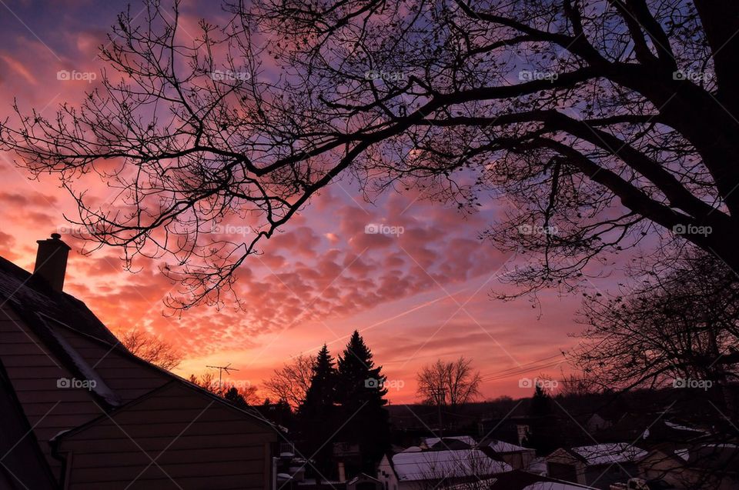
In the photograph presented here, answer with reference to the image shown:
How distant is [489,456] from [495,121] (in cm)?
3008

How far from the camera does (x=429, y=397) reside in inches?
2124

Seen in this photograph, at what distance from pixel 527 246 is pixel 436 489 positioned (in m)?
17.4

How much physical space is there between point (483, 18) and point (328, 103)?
199cm

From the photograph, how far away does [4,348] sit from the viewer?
9.47 meters

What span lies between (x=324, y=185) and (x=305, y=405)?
48393 millimetres

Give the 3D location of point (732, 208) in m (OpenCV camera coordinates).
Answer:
(3.06, -0.31, 3.76)

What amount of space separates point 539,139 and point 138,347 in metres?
43.1

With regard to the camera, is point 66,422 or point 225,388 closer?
point 66,422

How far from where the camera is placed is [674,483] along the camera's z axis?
504 cm

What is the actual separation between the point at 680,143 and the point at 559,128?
1285mm

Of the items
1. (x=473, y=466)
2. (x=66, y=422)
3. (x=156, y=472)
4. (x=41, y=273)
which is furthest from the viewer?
(x=473, y=466)

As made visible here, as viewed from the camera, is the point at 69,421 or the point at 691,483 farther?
the point at 69,421

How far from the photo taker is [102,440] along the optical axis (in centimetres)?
761

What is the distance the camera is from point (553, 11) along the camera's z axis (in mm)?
4879

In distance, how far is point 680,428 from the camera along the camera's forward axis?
4605mm

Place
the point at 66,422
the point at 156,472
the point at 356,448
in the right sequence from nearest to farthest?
the point at 156,472
the point at 66,422
the point at 356,448

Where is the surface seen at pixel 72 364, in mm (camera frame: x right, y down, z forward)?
(-6687, 2689, 10062)

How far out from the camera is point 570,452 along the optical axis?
4.82 metres

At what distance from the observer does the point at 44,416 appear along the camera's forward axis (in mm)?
9172

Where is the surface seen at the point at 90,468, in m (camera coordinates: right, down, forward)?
(-4.65, 3.72, 7.45)

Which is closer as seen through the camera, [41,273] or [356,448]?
[41,273]

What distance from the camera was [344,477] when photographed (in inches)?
1670
